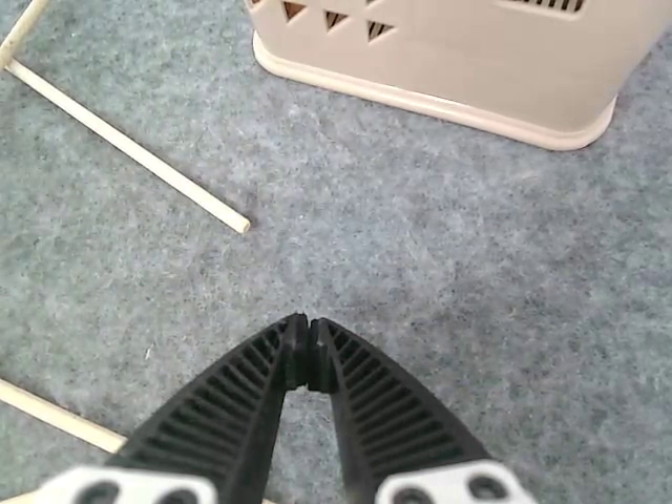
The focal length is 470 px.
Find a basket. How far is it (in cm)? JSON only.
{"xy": [453, 62], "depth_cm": 16.0}
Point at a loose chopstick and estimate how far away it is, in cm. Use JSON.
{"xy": [126, 146], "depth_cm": 19.2}
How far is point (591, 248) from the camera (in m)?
0.16
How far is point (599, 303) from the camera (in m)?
0.16
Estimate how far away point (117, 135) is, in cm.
19.4
